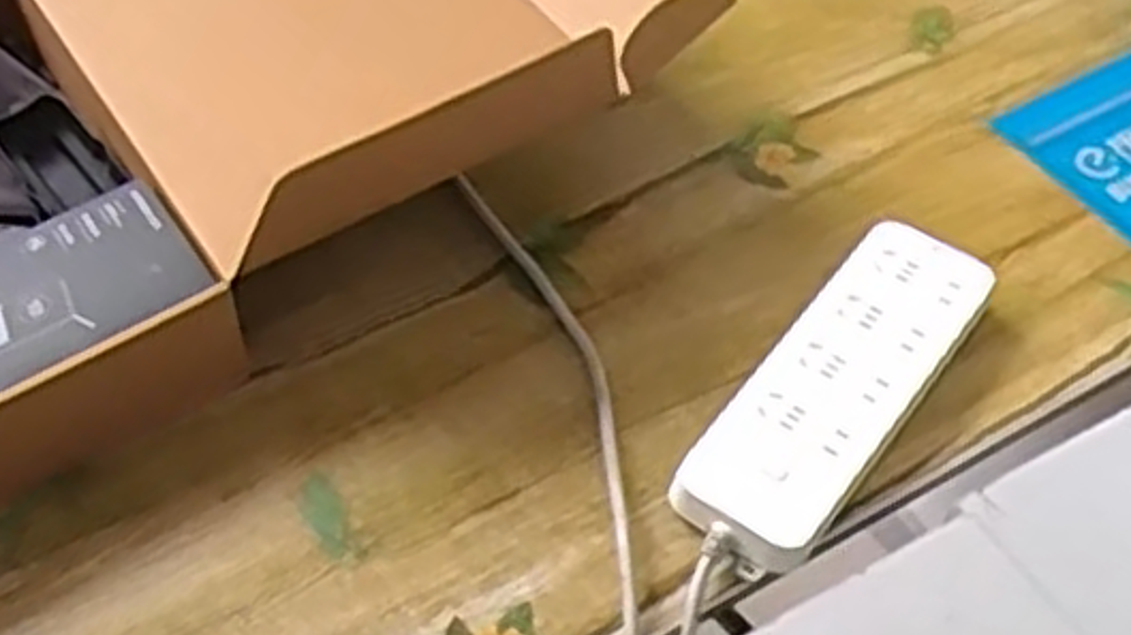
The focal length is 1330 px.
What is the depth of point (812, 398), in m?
0.69
